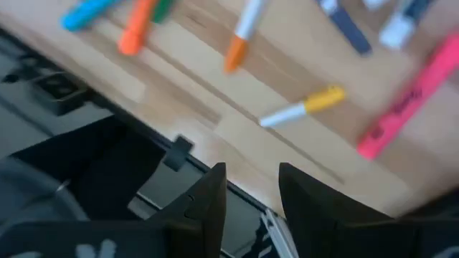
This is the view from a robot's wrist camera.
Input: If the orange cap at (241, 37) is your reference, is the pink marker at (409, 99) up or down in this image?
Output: down
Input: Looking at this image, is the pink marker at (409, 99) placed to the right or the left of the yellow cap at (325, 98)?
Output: right
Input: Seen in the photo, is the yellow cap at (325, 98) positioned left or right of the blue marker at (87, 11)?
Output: right
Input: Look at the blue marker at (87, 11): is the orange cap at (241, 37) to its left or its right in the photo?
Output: right
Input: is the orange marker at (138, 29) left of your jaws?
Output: yes
